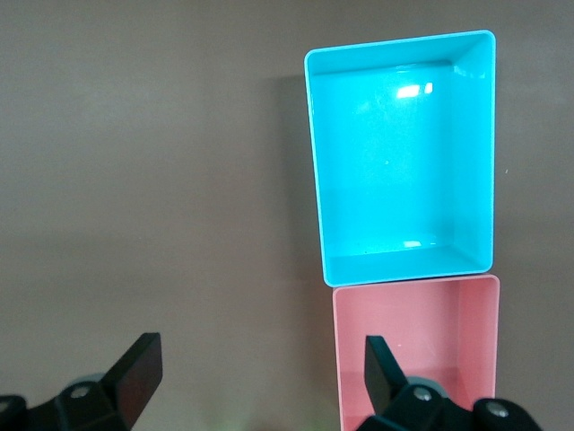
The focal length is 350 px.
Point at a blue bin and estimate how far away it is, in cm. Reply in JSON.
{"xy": [401, 109], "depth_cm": 54.8}
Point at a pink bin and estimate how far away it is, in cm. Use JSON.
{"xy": [437, 323], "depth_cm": 61.5}
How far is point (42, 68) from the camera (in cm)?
54.7
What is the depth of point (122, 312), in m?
0.624
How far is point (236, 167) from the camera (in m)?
0.571
